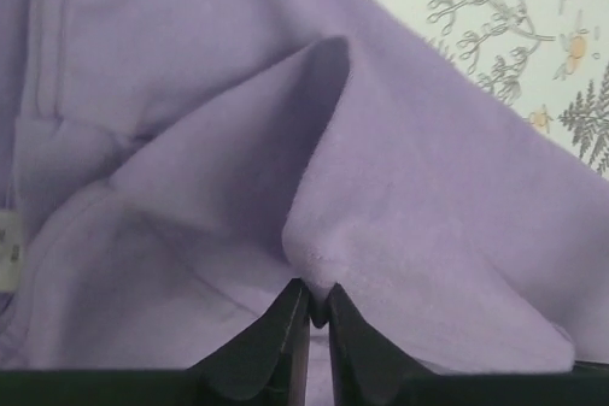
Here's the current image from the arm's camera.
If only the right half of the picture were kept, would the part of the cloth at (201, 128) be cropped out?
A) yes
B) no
A
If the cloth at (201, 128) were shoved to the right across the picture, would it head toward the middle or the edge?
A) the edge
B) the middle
B
